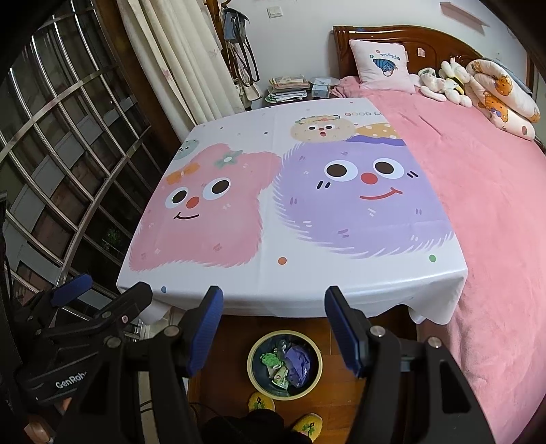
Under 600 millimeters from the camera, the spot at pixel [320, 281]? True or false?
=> true
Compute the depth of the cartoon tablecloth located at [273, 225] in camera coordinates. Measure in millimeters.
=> 344 millimeters
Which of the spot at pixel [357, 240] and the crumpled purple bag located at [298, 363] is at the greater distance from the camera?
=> the crumpled purple bag located at [298, 363]
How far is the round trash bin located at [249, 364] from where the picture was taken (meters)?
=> 0.583 meters
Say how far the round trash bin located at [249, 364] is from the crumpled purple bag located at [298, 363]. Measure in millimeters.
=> 163 millimeters
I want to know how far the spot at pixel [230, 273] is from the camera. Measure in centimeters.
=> 31.2 centimeters
